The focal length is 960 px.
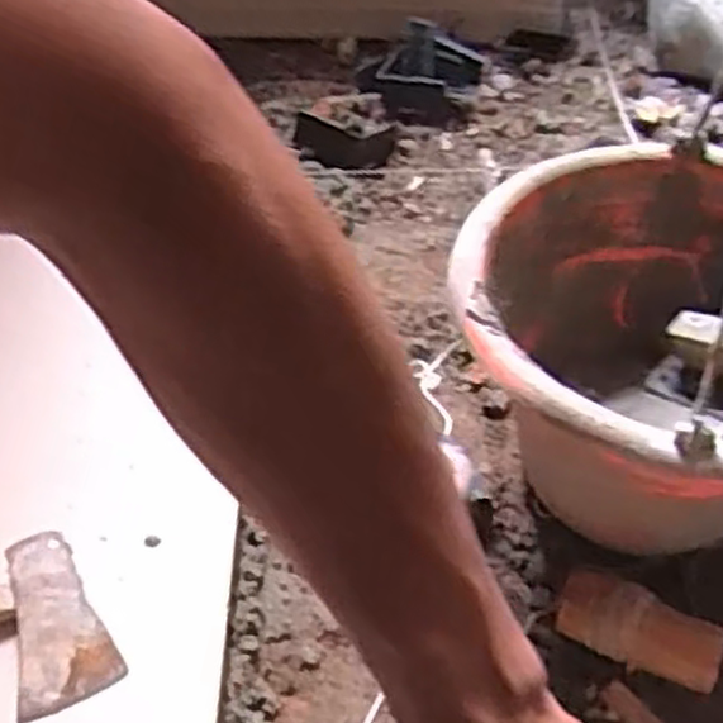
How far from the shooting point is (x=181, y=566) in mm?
560

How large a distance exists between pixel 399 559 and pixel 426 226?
0.547 meters

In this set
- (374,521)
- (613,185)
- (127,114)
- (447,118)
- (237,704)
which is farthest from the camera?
(447,118)

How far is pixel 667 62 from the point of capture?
36.70 inches

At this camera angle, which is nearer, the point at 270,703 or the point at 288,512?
the point at 288,512

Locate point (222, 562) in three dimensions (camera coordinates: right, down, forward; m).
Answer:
(-0.081, 0.118, 0.561)

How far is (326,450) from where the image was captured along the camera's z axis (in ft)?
0.948

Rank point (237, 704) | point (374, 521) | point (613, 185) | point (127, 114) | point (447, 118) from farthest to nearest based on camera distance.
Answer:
1. point (447, 118)
2. point (613, 185)
3. point (237, 704)
4. point (374, 521)
5. point (127, 114)

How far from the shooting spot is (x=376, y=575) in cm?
31.4

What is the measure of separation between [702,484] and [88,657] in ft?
1.096

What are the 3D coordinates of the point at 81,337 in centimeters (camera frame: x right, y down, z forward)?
(-17.5, -1.5, 61.4)

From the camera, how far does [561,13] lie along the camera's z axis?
1065 mm

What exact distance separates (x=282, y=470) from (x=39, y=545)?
0.295 metres

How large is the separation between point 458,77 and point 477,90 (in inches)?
0.85

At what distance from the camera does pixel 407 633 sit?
32.1 cm

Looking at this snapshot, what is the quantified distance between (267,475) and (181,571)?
27.6 centimetres

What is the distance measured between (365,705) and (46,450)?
25.9 cm

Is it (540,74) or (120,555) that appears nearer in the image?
(120,555)

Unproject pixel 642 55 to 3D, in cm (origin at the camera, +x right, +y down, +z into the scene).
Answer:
(27.4, -29.8, 95.0)

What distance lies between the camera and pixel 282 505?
12.36 inches

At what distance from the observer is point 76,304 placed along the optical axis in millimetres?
605

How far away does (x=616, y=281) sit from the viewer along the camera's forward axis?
0.657 metres

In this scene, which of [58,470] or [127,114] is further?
[58,470]
